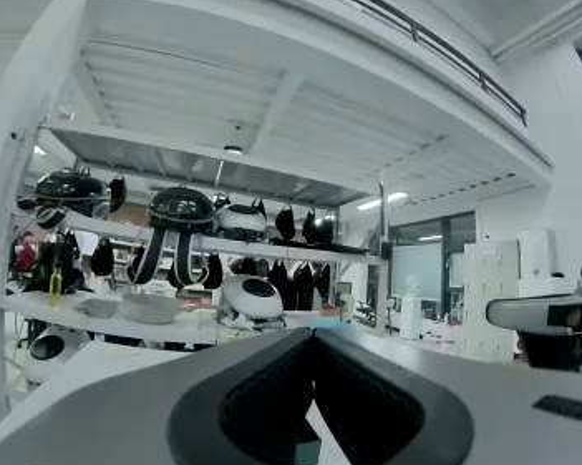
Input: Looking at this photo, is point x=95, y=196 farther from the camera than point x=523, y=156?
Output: No.
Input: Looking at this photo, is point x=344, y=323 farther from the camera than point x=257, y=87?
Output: No.
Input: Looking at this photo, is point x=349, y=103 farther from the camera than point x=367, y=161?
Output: No.
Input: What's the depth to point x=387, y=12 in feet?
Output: Roughly 6.1 feet from the viewpoint.
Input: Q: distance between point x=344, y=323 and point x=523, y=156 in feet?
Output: Roughly 9.2 feet in a straight line.
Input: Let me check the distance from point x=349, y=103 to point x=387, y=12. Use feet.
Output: They're about 3.7 feet apart.
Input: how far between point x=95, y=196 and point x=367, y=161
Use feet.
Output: The distance is about 10.4 feet.
